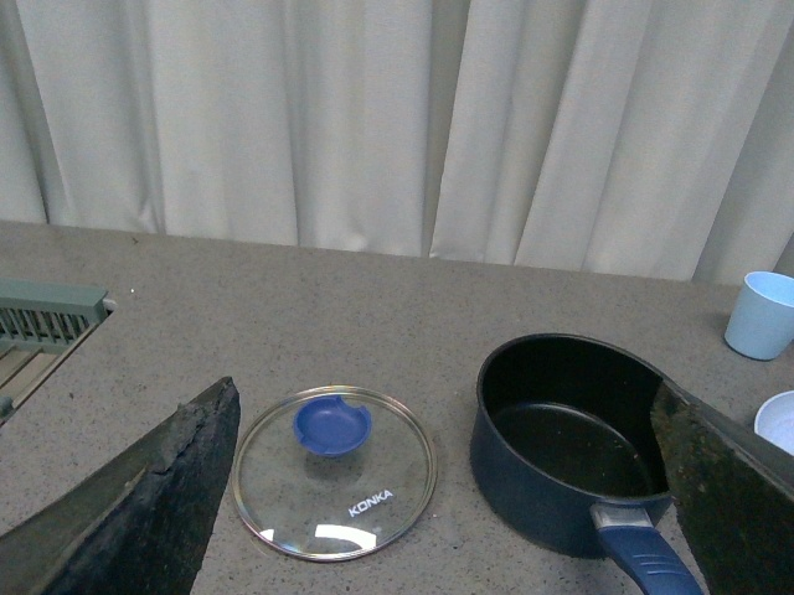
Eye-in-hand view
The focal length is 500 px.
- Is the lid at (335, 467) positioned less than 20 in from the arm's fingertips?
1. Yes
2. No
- 1
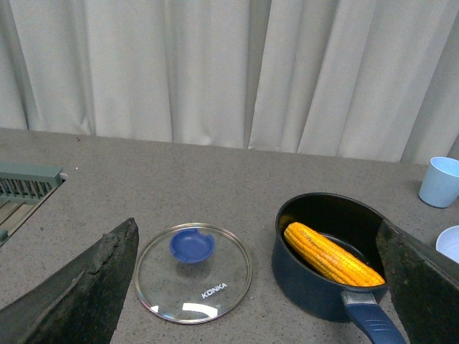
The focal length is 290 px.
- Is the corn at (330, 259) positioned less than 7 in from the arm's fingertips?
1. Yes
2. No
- 2
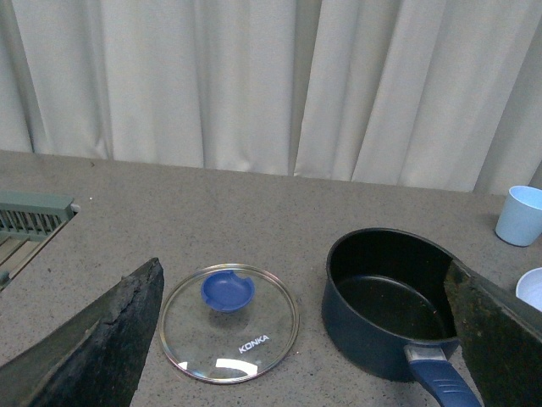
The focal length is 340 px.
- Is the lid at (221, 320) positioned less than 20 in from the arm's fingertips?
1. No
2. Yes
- 2
